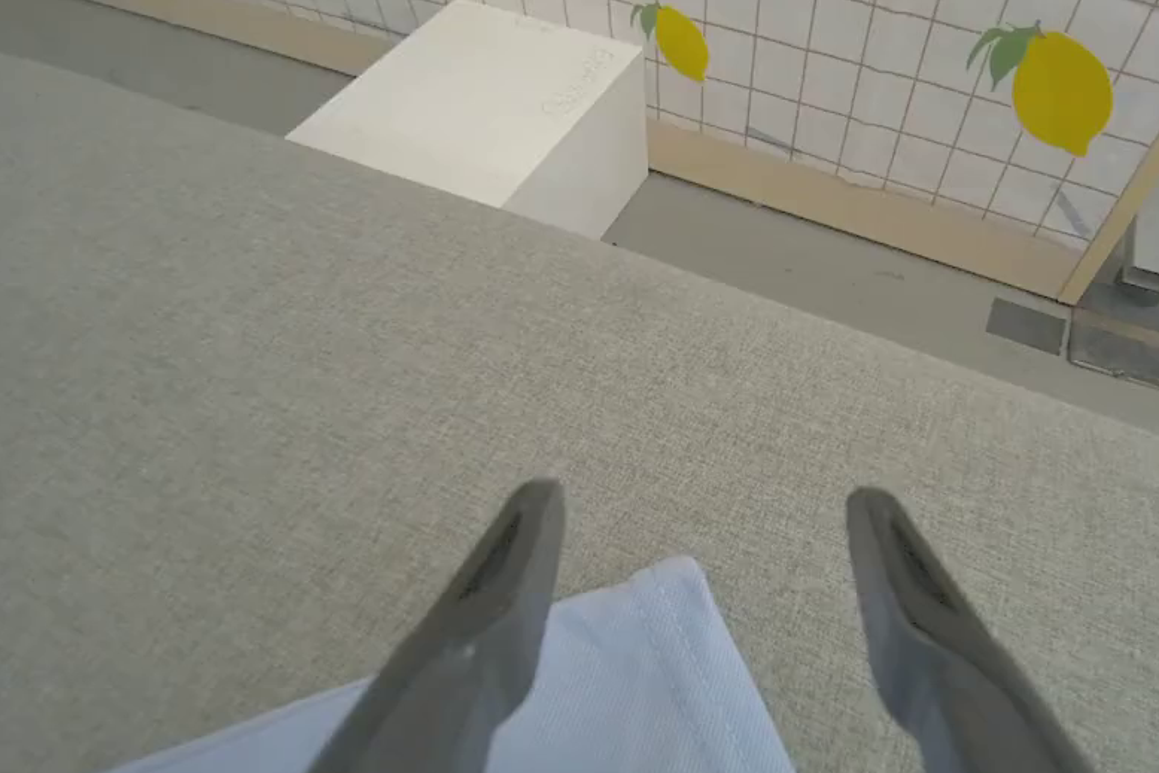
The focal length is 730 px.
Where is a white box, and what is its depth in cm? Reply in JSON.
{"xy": [499, 110], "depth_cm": 66.1}
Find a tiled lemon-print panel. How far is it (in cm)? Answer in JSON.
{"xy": [918, 35], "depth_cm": 59.8}
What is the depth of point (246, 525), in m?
0.18
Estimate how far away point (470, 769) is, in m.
0.07
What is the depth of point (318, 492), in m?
0.19
